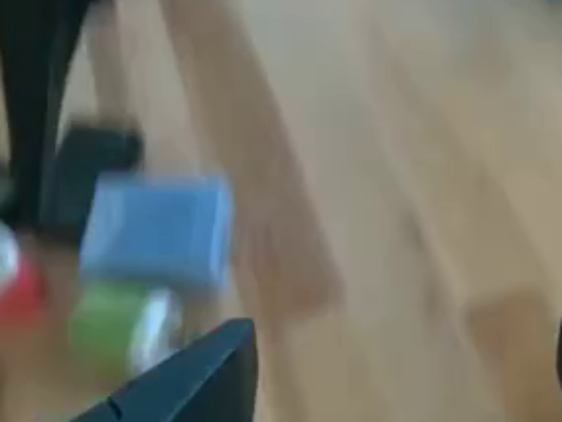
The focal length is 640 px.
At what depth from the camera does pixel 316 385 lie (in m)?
0.259

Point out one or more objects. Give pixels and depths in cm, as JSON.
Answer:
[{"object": "blue-grey block", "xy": [154, 231], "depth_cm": 27.5}]

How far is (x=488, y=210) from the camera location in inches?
11.44

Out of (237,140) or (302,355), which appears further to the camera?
(237,140)

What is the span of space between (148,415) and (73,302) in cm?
23.4

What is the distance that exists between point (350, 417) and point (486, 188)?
125mm

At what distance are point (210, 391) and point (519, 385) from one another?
0.203 metres

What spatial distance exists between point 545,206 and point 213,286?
0.156 meters

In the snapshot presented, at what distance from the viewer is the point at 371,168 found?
31.0cm

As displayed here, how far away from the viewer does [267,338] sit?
0.893 feet

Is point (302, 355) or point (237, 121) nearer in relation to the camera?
point (302, 355)

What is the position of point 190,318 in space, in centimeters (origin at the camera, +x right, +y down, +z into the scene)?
(-3.8, 4.6, 28.1)

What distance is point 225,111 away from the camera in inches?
13.36

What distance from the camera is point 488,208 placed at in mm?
291

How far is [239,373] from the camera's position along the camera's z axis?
92mm

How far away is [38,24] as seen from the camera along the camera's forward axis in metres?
0.186

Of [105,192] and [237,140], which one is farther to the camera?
[237,140]

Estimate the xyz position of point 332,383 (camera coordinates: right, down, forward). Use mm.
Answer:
(21, 70, 258)
